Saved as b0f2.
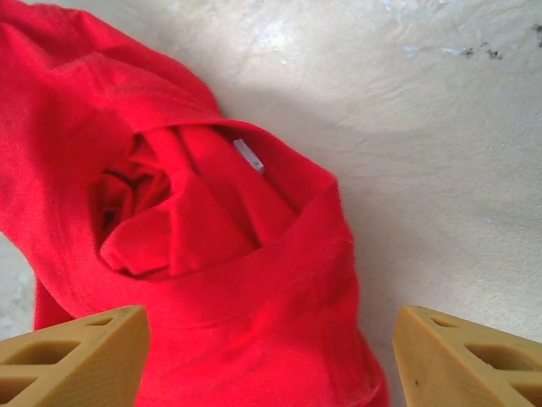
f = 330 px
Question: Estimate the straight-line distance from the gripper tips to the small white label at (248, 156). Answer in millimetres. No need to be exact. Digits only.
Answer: 98

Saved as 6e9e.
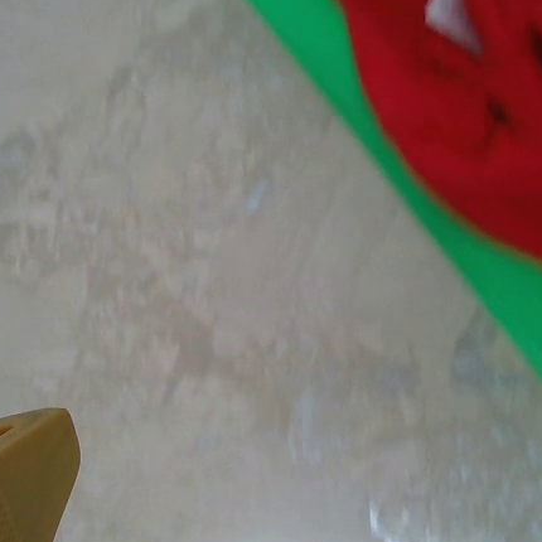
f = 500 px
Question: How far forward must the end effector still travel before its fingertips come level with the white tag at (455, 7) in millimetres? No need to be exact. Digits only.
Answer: 85

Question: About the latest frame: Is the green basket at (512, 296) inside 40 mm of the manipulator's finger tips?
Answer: no

